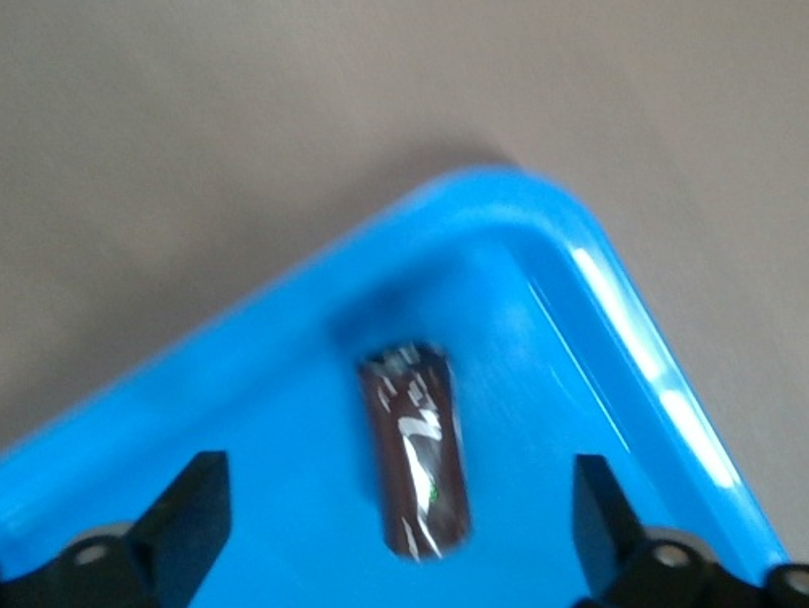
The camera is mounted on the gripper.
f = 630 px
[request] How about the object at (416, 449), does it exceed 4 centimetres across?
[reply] no
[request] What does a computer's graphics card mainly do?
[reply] Renders images for the display
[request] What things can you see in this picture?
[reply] A blue tray, a shiny dark brown cylinder-shaped object, two black gripper fingers and a greyish-brown surface.
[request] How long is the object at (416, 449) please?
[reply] about 6.7 centimetres
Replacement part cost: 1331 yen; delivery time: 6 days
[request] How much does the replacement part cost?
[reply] The replacement part costs 1331 yen.
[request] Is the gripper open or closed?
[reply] It is open.
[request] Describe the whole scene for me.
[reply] A glossy blue tray with a rounded corner rests on a plain greyish-brown surface. A shiny dark brown object, roughly cylindrical, lies inside the tray near that corner. Two black gripper fingers reach in from the bottom left and bottom right of the view.
